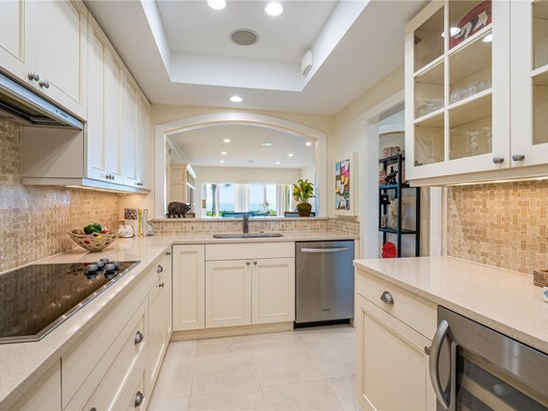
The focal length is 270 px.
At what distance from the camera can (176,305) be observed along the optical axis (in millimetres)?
2444

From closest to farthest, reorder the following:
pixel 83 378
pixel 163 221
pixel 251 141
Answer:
pixel 83 378 < pixel 163 221 < pixel 251 141

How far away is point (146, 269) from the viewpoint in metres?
1.52

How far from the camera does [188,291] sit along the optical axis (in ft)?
8.14

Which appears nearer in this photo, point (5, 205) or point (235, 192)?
point (5, 205)

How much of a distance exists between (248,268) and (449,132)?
190cm

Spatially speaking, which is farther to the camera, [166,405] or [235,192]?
[235,192]

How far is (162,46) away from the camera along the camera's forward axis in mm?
2021

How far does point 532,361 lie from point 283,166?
29.3ft

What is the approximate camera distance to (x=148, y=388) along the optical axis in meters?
1.59

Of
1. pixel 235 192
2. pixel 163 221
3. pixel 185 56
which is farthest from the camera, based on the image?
pixel 235 192

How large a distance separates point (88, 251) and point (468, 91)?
2376mm

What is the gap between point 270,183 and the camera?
9929mm

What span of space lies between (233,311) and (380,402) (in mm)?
1511

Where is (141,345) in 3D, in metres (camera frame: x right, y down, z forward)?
(-0.70, 0.74, 1.43)

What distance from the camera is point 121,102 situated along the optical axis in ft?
6.59

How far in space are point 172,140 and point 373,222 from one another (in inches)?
162

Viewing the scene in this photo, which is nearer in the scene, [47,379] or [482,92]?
[47,379]

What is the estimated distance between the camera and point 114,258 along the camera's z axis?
1.65 metres

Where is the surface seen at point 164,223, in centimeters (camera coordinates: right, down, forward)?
(-119, 20, 293)

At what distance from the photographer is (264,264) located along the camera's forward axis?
263 centimetres

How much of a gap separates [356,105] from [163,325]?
267 centimetres

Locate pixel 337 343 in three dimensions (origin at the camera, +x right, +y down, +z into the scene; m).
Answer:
(0.57, 1.24, 2.47)
